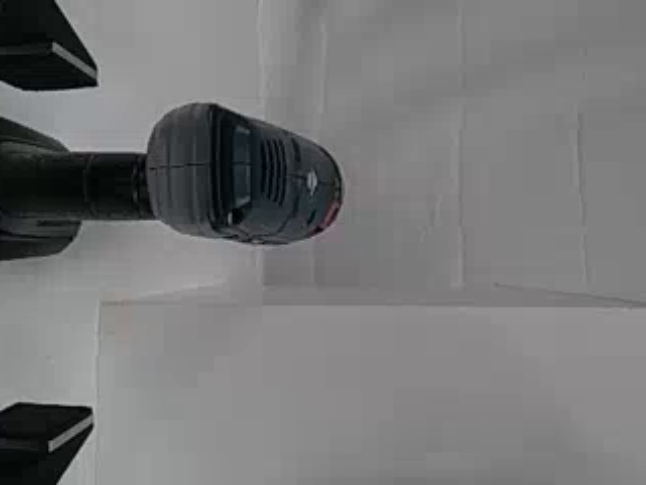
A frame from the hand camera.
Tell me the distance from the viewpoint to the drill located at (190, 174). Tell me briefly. About 0.127 m.
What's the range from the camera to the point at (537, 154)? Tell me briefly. I'd say 0.897 m.
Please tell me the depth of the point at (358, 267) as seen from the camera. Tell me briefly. The depth is 0.896 m.
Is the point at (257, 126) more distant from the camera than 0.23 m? no
